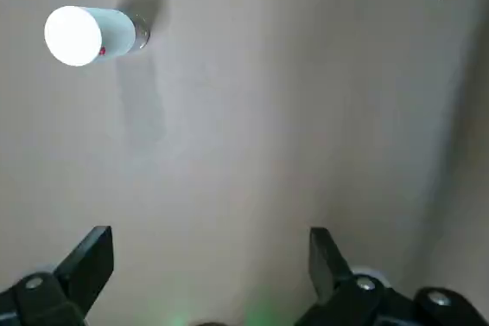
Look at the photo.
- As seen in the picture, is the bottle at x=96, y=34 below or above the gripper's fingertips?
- above
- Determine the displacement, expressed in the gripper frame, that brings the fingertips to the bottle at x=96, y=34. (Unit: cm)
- left by 13.1 cm, up by 11.7 cm, forward by 19.5 cm
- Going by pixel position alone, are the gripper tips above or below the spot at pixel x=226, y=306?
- above
